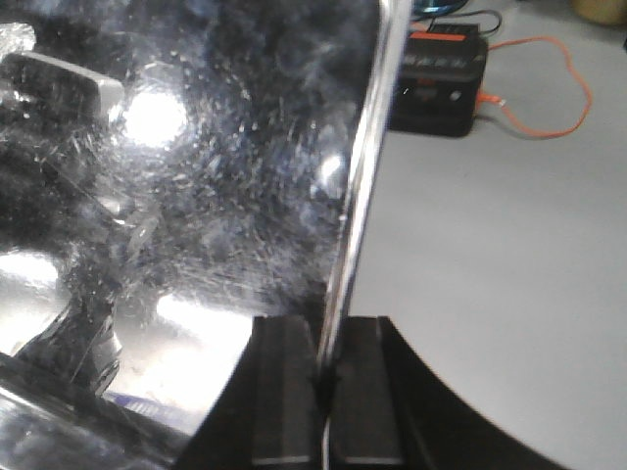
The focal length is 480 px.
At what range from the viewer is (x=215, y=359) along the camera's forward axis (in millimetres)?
152

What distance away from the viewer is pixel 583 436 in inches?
41.45

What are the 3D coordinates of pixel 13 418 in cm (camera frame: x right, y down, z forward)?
(-10.5, 7.0, 17.1)

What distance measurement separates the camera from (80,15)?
15.3cm

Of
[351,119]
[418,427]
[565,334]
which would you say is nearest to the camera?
[418,427]

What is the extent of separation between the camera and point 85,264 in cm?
16.2

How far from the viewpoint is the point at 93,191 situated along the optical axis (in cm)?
15.8

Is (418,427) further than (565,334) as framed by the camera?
No

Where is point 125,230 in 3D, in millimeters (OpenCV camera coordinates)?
(-60, 4, 156)

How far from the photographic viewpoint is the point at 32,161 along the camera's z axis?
0.17 m

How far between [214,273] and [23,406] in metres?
0.09

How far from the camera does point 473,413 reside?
7.6cm

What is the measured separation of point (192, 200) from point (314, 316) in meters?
0.05

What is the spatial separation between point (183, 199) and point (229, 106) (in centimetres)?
3.2

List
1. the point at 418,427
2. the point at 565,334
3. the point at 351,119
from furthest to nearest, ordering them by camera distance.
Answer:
the point at 565,334 → the point at 351,119 → the point at 418,427

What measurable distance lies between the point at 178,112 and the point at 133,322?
6.9cm

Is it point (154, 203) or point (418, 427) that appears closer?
point (418, 427)

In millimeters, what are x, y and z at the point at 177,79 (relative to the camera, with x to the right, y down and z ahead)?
(-40, -42, 146)

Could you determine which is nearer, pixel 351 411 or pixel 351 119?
pixel 351 411

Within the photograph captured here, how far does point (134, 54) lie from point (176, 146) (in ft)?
0.10

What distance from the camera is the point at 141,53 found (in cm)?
14.7

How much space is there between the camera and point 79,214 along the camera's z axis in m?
0.16
